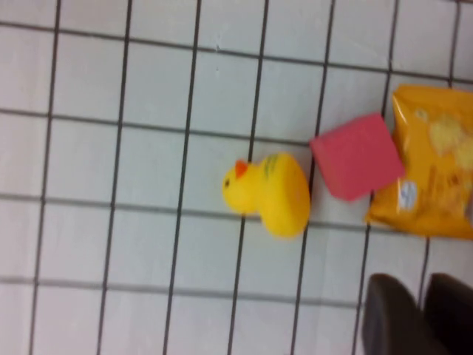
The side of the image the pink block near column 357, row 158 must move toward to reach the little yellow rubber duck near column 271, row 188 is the left.
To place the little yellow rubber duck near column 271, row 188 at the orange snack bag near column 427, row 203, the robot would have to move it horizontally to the right in the image.
